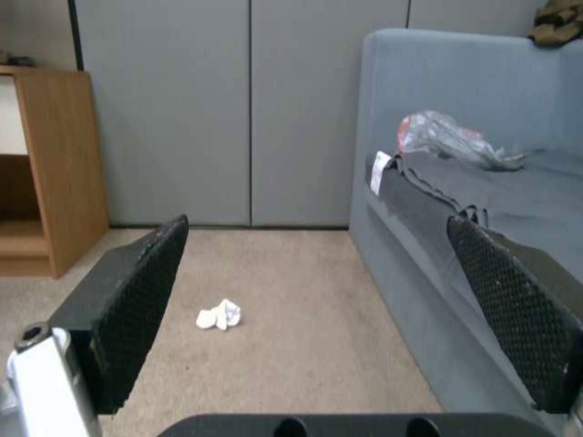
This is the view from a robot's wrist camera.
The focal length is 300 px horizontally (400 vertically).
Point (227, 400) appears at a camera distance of 0.608 meters.
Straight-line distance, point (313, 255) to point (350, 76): 0.568 meters.
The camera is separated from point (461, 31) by 1.189 meters.
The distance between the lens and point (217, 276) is 0.994 meters.
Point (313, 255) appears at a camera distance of 1.163 meters.
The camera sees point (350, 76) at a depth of 1.211 meters.
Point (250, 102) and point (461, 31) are 0.882 meters apart.
